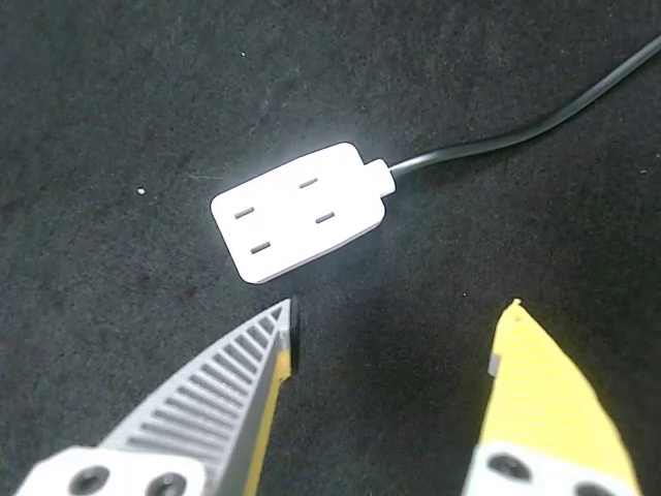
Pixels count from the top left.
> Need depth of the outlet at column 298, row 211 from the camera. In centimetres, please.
It's 14.3 cm away.
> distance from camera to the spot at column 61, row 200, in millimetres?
Roughly 163 mm.
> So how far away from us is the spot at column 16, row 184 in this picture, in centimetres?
I'd estimate 16.4 cm.
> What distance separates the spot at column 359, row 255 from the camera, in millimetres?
I'd estimate 160 mm.
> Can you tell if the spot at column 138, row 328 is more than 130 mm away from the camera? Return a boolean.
true
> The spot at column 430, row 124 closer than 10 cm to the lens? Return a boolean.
false
